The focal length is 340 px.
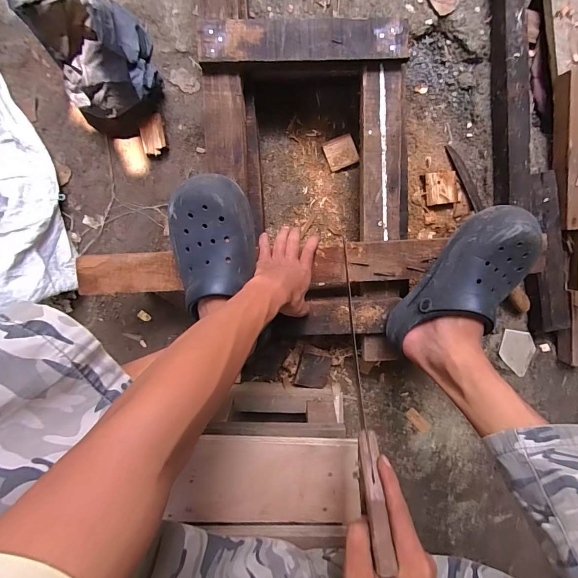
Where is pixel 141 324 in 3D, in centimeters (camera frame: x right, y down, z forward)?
(-30.3, 7.0, 73.9)

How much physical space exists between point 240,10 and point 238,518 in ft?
2.537

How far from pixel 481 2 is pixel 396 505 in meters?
0.838

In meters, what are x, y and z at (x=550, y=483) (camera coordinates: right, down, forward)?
(0.273, 0.201, 0.347)

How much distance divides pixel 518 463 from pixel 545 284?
0.411 m

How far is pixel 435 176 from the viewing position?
0.633 meters

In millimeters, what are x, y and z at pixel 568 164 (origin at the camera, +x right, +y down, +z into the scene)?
(526, -235, 592)

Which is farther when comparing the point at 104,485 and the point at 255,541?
the point at 255,541

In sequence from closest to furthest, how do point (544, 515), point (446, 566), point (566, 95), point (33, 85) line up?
1. point (544, 515)
2. point (446, 566)
3. point (566, 95)
4. point (33, 85)

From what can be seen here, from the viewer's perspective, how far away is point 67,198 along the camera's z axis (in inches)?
25.88

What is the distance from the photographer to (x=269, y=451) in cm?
45.9

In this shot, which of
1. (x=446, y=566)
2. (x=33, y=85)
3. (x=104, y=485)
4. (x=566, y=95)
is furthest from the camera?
(x=33, y=85)

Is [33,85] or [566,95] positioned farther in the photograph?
[33,85]

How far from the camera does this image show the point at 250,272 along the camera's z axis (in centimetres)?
47.6

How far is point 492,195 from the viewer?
0.651 m

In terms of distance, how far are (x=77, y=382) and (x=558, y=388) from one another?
0.883 metres

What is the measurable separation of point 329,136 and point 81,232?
0.514m

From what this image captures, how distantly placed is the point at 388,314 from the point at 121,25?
25.85 inches

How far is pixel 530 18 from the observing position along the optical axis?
2.020ft

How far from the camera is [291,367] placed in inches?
27.67

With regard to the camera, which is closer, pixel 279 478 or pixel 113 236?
pixel 279 478

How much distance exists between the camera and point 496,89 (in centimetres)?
59.7

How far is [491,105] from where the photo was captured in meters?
0.620
